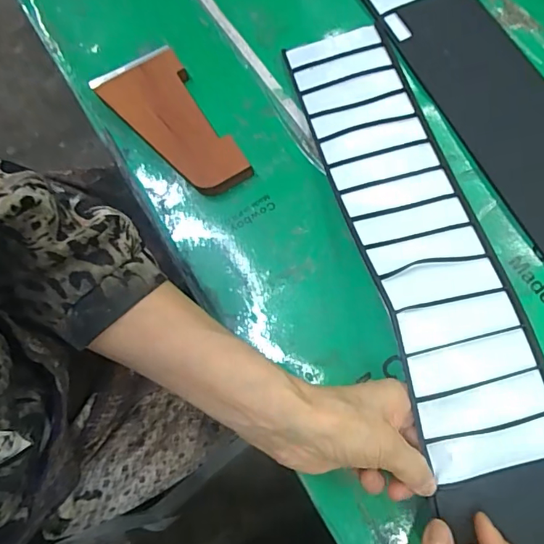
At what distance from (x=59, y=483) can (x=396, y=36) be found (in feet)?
1.468

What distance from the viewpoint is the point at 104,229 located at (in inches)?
11.33

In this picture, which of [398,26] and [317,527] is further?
[317,527]

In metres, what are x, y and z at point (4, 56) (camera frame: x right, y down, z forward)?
(-0.752, -0.626, 1.446)

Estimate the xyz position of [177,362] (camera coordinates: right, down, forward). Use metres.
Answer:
(-0.051, 0.050, 0.282)

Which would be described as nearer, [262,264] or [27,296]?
[27,296]

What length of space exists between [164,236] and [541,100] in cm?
35.2

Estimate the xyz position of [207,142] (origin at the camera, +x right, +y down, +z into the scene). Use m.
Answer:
(-0.051, -0.111, 0.403)

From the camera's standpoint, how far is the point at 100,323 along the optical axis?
0.283 metres

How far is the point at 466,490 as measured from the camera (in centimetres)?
28.2

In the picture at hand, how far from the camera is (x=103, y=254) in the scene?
0.284 metres

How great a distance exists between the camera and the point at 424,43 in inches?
15.78

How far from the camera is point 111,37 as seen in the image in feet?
1.562

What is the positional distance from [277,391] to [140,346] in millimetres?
83

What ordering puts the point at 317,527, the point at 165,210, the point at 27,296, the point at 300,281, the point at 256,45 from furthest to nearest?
the point at 317,527 → the point at 256,45 → the point at 165,210 → the point at 300,281 → the point at 27,296

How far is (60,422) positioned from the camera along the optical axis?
0.937 ft

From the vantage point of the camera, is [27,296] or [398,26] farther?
[398,26]

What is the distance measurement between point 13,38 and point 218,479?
1304 mm

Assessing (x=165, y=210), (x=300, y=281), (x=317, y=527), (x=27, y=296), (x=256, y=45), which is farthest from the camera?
(x=317, y=527)

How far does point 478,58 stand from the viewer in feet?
1.260

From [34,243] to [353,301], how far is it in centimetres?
20.9

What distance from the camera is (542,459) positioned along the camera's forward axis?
0.284 meters

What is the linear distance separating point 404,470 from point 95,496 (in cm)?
27.9
